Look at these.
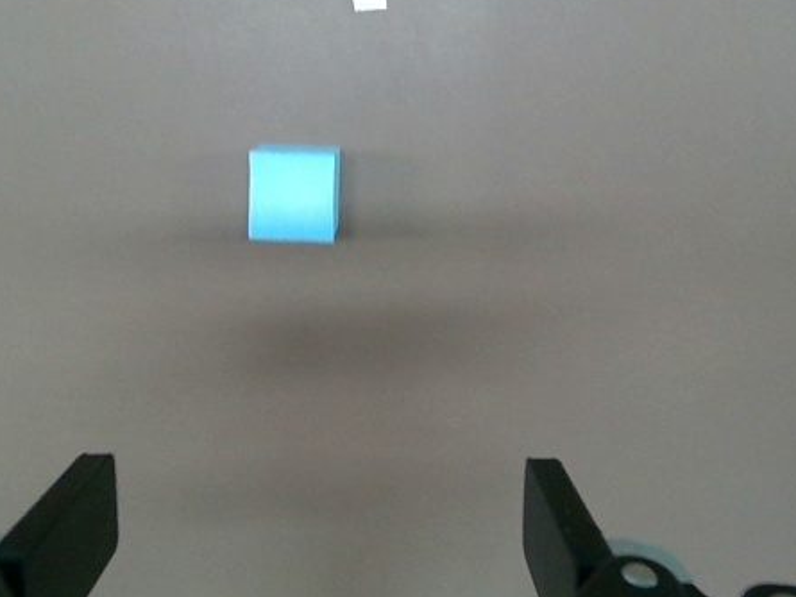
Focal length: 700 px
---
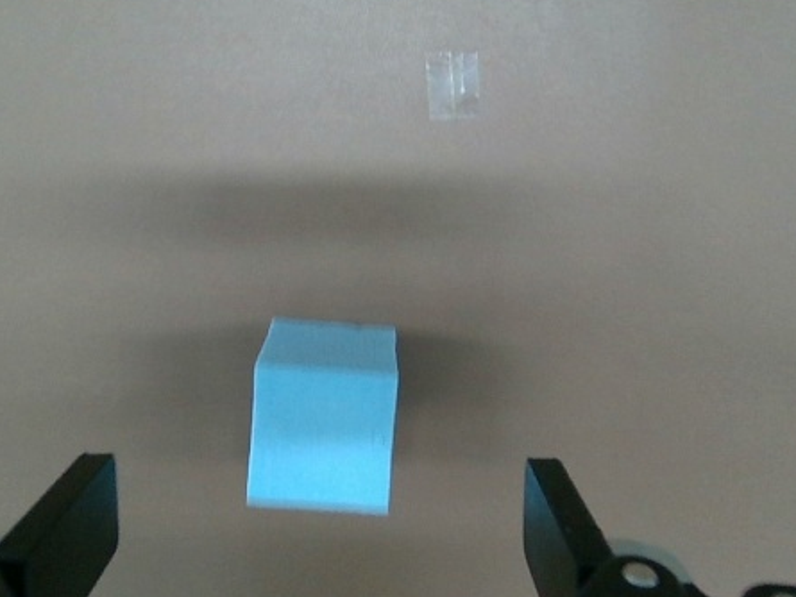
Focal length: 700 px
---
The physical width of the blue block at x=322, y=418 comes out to 5.8 cm.
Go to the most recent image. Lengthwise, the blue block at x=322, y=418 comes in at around 8.2 cm.
